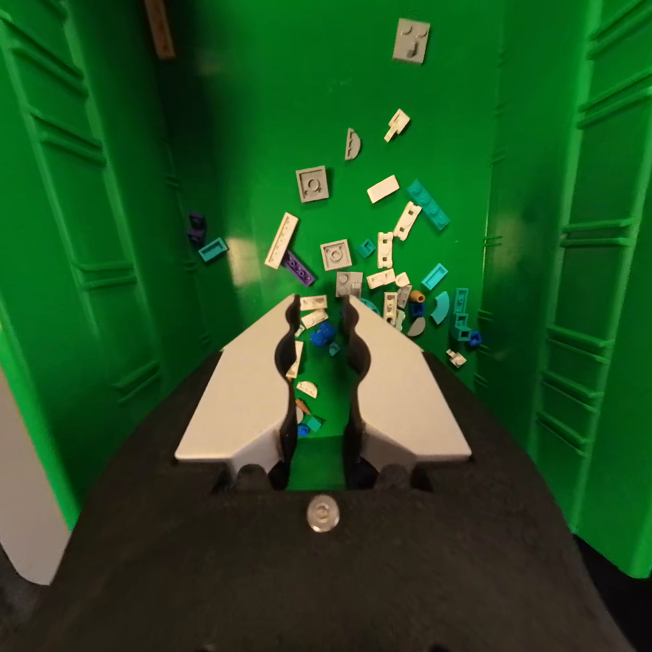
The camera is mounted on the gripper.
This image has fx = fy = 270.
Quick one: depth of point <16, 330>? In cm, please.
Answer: 7.7 cm
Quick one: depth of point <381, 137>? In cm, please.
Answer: 15.3 cm
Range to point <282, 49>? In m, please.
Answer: 0.141 m
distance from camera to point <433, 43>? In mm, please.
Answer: 143 mm
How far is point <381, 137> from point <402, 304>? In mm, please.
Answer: 96 mm
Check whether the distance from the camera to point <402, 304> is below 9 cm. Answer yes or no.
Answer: No
